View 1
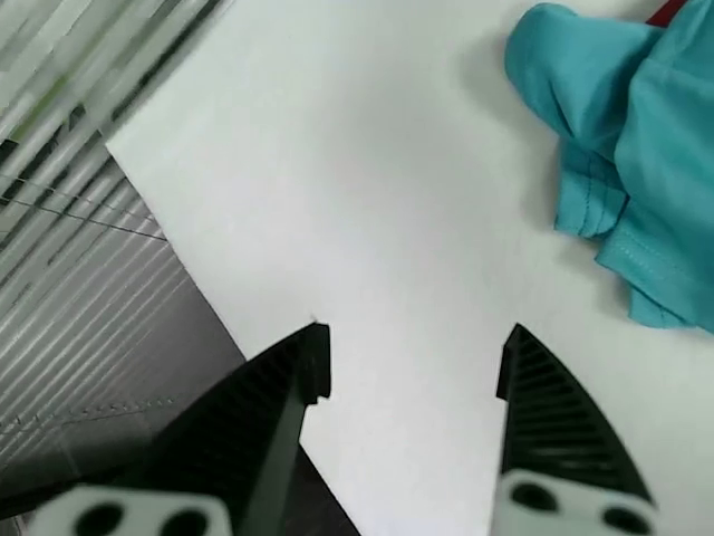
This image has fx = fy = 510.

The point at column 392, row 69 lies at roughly 0.24 m from the camera.
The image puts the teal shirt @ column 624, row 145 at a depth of 0.18 m.
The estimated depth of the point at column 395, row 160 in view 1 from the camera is 0.24 m.
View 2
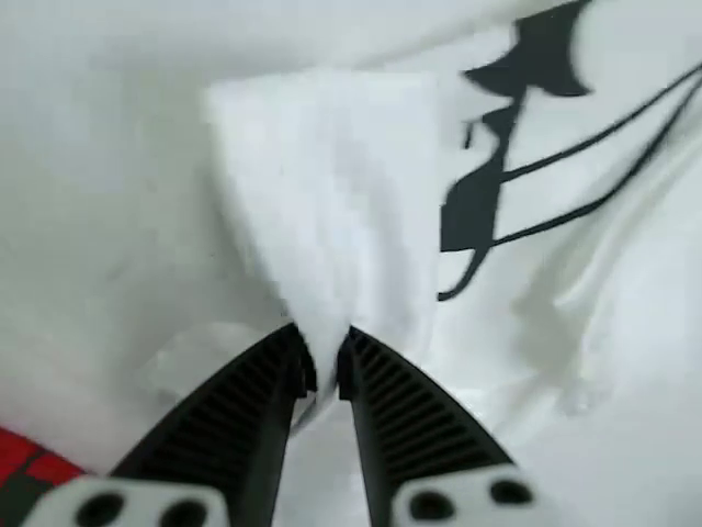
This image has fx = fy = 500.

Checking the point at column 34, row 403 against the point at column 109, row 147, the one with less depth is the point at column 109, row 147.
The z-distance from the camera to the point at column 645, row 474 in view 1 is 0.20 m.
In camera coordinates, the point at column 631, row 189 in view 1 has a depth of 0.18 m.
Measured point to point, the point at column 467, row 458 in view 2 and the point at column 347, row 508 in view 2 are 0.16 m apart.
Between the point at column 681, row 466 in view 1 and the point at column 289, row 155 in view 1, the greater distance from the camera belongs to the point at column 289, row 155 in view 1.
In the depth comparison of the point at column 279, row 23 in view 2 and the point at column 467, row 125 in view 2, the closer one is the point at column 279, row 23 in view 2.
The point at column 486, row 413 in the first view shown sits 0.21 m from the camera.
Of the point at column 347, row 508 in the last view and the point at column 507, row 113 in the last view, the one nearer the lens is the point at column 507, row 113 in the last view.
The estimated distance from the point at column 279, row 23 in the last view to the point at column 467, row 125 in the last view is 0.06 m.
